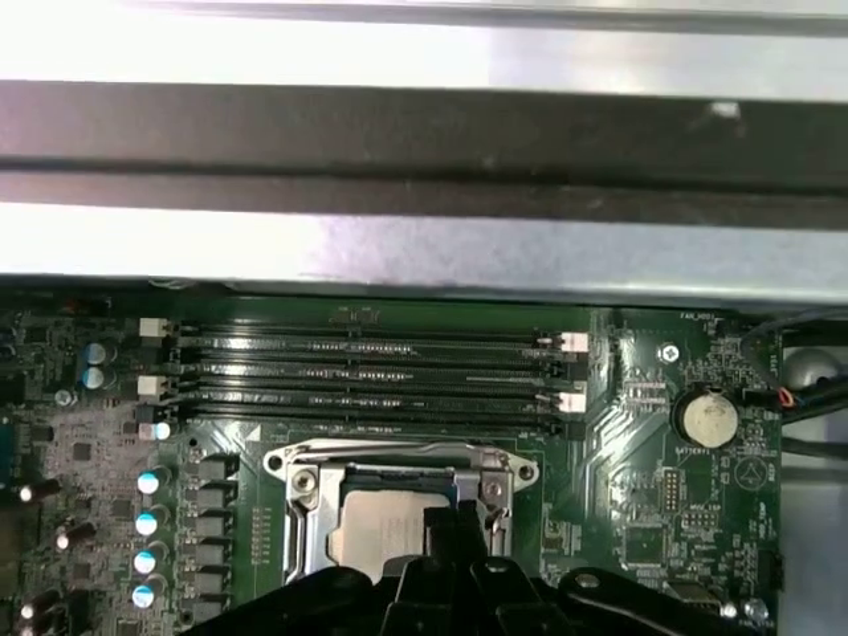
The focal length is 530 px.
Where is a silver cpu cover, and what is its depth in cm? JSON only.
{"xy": [358, 493], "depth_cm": 18.9}
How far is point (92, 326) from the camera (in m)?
0.200
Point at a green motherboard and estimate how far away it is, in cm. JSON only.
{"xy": [187, 383], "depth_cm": 19.2}
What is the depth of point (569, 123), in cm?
4.7
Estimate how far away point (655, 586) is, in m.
0.195
